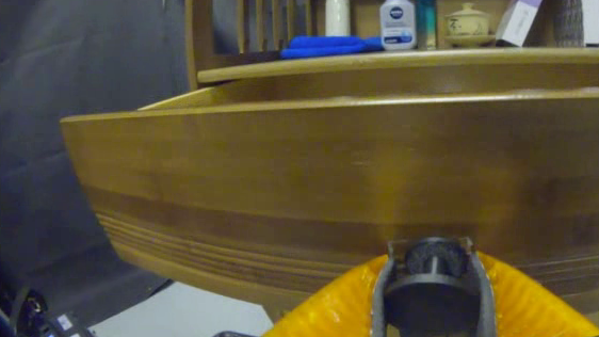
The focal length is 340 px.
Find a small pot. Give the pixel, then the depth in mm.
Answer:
(468, 26), 435 mm

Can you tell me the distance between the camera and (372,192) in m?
0.138

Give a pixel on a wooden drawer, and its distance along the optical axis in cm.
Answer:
(449,171), 12.1 cm

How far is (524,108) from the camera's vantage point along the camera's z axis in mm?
99

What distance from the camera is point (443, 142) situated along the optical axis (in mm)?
117

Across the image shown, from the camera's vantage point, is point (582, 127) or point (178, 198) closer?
point (582, 127)

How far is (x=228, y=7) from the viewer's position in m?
1.043

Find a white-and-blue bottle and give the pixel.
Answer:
[397,21]

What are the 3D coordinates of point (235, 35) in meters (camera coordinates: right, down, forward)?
(-0.251, -0.483, 1.071)

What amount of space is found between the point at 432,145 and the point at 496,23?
52.1 cm

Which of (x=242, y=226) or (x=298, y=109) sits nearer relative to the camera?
(x=298, y=109)

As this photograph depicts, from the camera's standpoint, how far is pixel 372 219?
5.66 inches

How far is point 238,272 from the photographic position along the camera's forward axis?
0.194 meters

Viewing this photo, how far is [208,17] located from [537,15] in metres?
0.541

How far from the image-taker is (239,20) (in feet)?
1.400

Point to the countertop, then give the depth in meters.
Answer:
(598,54), 0.181 meters

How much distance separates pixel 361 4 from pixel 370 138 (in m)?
0.555

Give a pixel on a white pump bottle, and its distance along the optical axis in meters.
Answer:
(338, 4), 0.544 meters

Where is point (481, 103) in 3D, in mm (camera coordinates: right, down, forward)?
(63, -26, 106)

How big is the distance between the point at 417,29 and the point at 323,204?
50.9 cm

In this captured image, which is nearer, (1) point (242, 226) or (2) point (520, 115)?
(2) point (520, 115)

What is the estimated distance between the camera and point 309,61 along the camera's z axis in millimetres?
303
